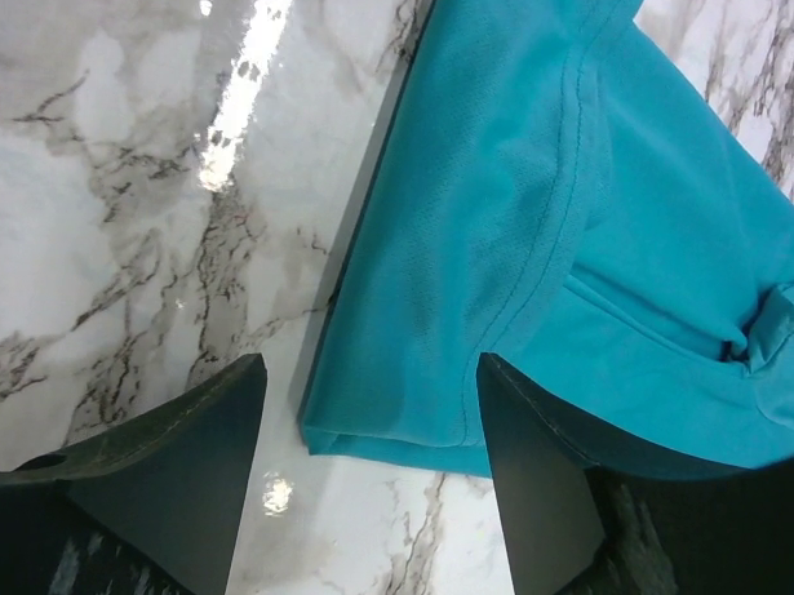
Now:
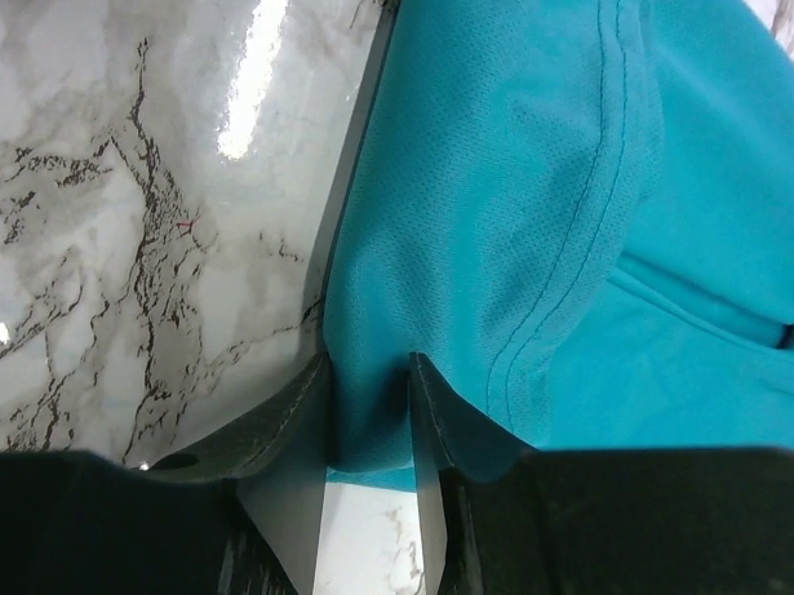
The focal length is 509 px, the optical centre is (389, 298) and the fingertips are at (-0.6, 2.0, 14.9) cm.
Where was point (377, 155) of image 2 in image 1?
[392, 173]
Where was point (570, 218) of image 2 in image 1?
[534, 232]
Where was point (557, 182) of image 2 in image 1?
[524, 204]
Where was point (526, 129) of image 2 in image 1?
[502, 160]
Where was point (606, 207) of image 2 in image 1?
[562, 225]
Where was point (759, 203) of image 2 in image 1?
[698, 234]
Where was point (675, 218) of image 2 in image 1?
[624, 242]
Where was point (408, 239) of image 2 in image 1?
[411, 241]
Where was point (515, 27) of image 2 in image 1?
[502, 79]
